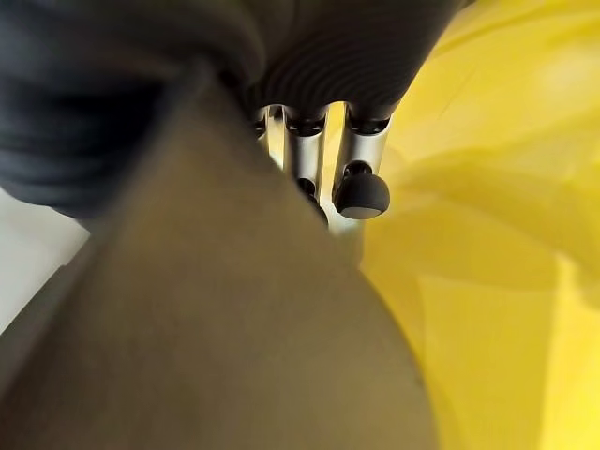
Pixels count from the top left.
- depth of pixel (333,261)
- ~7.6cm.
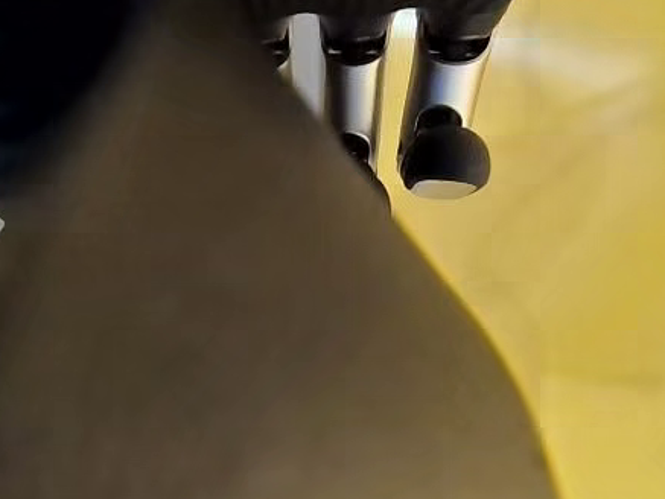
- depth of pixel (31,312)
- ~5.4cm.
